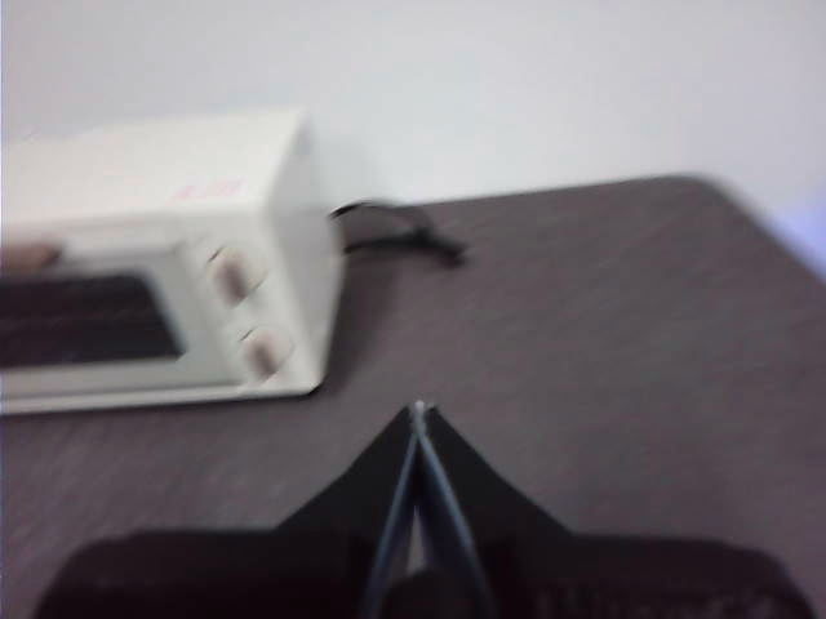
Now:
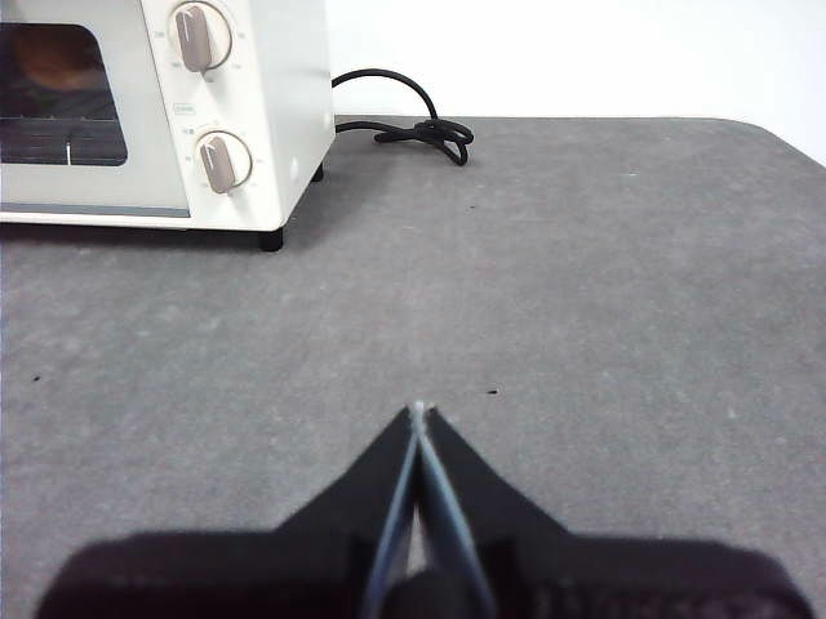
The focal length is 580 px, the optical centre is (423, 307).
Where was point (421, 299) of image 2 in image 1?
hidden
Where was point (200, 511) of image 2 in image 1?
out of view
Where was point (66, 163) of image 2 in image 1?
[131, 359]
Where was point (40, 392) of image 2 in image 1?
hidden
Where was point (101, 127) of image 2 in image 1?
[157, 334]
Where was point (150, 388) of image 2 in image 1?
hidden
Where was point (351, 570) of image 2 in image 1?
on the gripper
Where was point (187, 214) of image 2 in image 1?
[236, 387]
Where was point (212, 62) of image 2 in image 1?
[249, 287]
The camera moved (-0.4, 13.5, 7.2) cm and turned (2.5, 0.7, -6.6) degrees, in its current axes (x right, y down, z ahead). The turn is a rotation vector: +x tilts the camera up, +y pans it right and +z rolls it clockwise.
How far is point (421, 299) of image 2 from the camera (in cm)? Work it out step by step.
In image 1: hidden, so can't triangulate
Depth ≈ 39.3 cm
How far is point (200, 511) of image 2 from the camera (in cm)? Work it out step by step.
In image 1: out of view, so can't triangulate
Depth ≈ 25.2 cm
